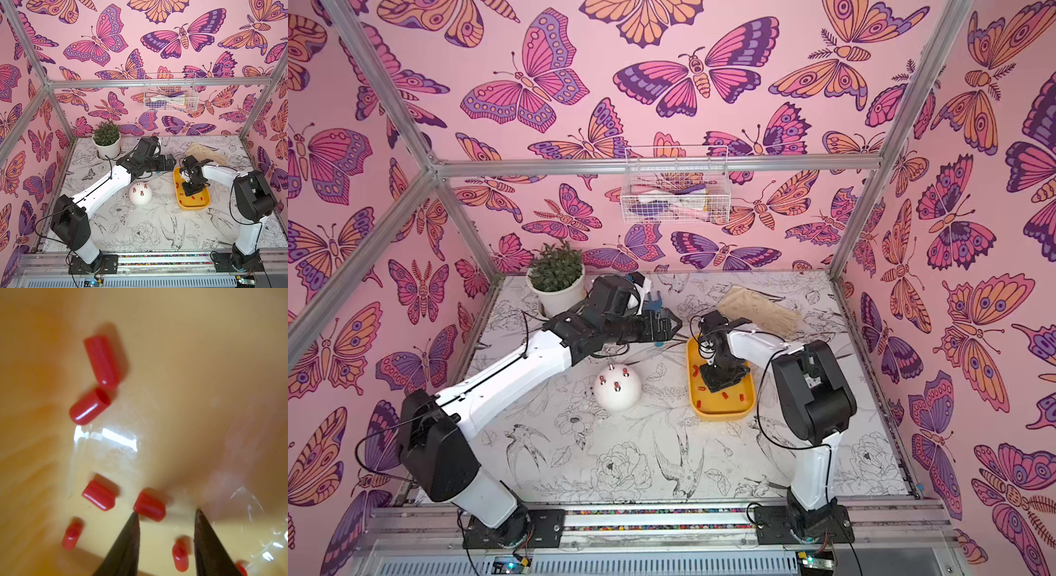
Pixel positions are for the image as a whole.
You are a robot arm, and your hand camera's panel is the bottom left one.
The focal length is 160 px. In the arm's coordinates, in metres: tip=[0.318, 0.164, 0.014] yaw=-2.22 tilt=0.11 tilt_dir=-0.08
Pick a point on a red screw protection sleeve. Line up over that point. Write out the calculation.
Red screw protection sleeve: at (150, 507)
Where the gripper would land: (167, 515)
Error right in the image ~ -0.010 m
Error up in the image ~ 0.011 m
Image right, in the arm's axes = (cos(yaw), sin(yaw)) = (cos(-2.22), sin(-2.22)) = (-0.605, -0.797)
Image up, in the arm's axes = (-sin(yaw), cos(yaw)) = (0.797, -0.605)
Move = error right * image right + error up * image up = -0.010 * (-0.605, -0.797) + 0.011 * (0.797, -0.605) = (0.015, 0.001) m
New position = tip + move = (0.318, 0.164) + (0.015, 0.001) = (0.333, 0.165) m
Distance to move = sqrt(0.015**2 + 0.001**2) = 0.015 m
Already lined up (within 0.02 m)? 0.015 < 0.02, so yes
